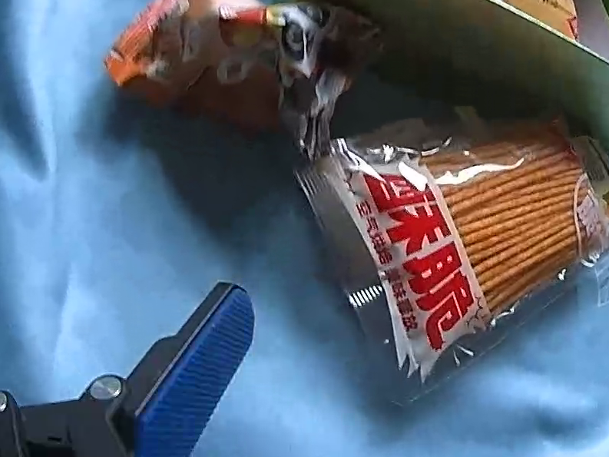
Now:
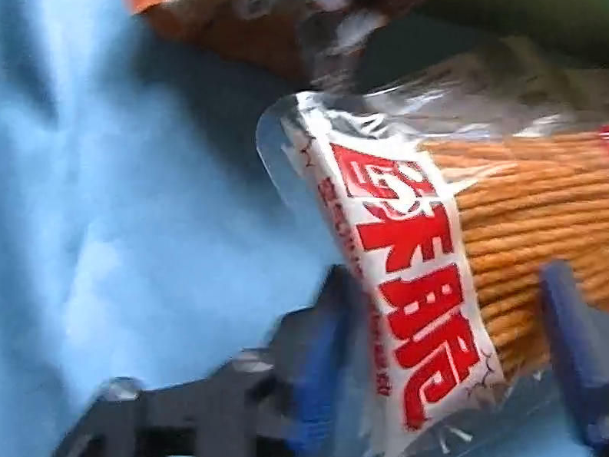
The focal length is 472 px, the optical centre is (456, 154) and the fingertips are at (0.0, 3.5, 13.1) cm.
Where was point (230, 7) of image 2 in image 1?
[209, 72]
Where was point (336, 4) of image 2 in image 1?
[311, 67]
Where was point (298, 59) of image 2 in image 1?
[279, 120]
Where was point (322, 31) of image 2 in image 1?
[298, 93]
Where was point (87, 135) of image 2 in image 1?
[68, 182]
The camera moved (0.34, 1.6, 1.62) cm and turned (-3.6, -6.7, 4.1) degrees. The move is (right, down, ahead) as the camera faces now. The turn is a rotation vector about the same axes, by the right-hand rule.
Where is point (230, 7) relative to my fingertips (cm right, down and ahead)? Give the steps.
Match in image 1: (209, 72)
Lens distortion: too large to triangulate
Depth ~ 13.3 cm
Right of the camera ~ -7.2 cm
Down from the camera ~ -4.7 cm
From the fingertips = (right, down, depth) - fingertips = (-7.2, -4.7, 13.3) - (0.0, 3.5, 13.1) = (-7.2, -8.2, 0.2) cm
Between the fingers? no
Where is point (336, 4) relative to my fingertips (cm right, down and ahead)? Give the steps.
Match in image 1: (311, 67)
Lens distortion: too large to triangulate
Depth ~ 13.6 cm
Right of the camera ~ -3.7 cm
Down from the camera ~ -4.6 cm
From the fingertips = (right, down, depth) - fingertips = (-3.7, -4.6, 13.6) - (0.0, 3.5, 13.1) = (-3.7, -8.1, 0.5) cm
Between the fingers? no
